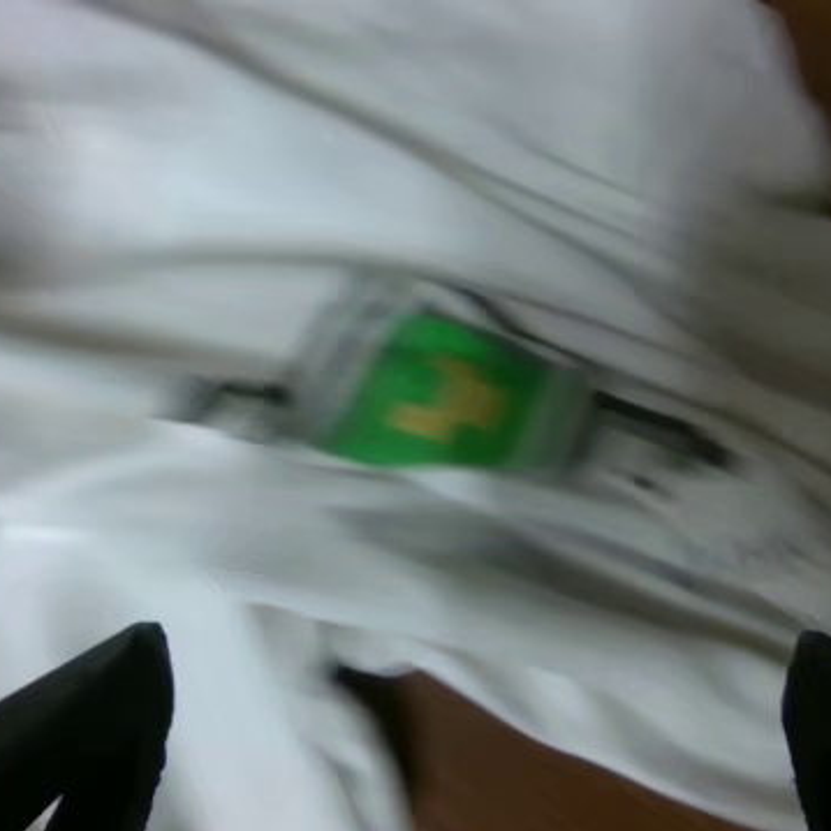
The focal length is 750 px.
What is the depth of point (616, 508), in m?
0.25
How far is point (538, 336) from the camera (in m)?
0.25
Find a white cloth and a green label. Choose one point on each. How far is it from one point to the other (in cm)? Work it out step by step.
White cloth: at (93, 184), depth ~ 23.5 cm
Green label: at (443, 408), depth ~ 22.4 cm
Gap across the image ~ 13.1 cm
Depth gap = 23.5 - 22.4 = 1.1 cm
Straight-line distance = sqrt(gap across the image**2 + depth gap**2) = sqrt(13.1**2 + 1.1**2) = 13.1 cm
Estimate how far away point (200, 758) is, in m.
0.22
